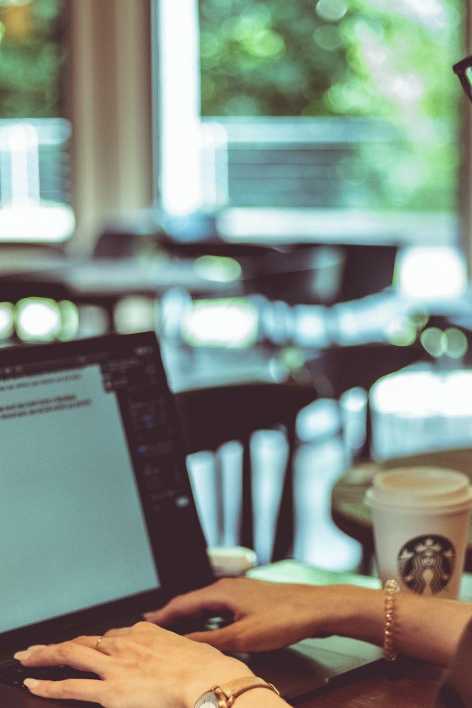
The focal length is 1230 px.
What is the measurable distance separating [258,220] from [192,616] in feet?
20.4

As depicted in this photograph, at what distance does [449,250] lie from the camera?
6675 millimetres

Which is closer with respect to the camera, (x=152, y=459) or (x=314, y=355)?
(x=152, y=459)

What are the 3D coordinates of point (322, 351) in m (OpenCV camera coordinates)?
(0.21, -0.01, 3.05)

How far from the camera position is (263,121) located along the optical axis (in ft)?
23.3

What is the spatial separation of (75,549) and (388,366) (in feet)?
6.33

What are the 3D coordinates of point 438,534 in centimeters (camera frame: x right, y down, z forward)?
(19, 17, 117)

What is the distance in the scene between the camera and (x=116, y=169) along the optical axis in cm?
730

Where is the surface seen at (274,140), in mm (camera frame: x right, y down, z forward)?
(221, -1219, 7083)

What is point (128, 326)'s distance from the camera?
23.3 feet

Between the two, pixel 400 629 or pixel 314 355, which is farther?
pixel 314 355

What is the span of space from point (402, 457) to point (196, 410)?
1.30 ft

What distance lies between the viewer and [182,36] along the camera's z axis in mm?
7182

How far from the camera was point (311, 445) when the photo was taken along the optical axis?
16.4 ft

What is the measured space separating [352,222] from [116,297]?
8.78ft

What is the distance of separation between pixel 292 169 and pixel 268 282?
1.94m

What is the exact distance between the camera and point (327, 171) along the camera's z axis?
276 inches

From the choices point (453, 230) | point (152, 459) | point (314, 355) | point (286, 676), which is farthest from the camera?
point (453, 230)

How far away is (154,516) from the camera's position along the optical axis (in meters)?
1.19

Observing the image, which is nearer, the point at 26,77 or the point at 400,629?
the point at 400,629

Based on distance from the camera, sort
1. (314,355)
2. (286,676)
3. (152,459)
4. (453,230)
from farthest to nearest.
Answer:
1. (453,230)
2. (314,355)
3. (152,459)
4. (286,676)

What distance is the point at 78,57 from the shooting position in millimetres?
7229

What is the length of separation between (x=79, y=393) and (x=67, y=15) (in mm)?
6439
